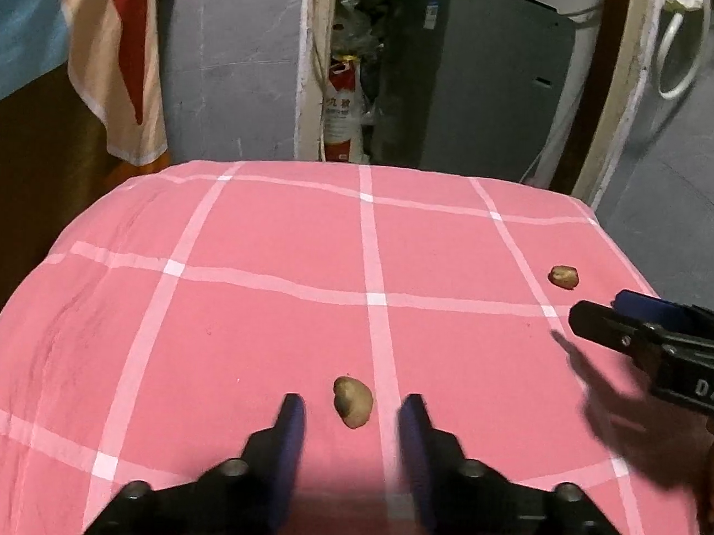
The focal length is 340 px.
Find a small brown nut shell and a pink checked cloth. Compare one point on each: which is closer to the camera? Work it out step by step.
Small brown nut shell: pixel (352, 400), depth ~ 12.1 cm
Pink checked cloth: pixel (209, 291), depth ~ 15.2 cm
Compare the depths: 12.1 < 15.2
Closer to the camera: small brown nut shell
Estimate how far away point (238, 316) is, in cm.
14.7
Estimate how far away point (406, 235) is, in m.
0.215
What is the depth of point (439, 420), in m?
0.126
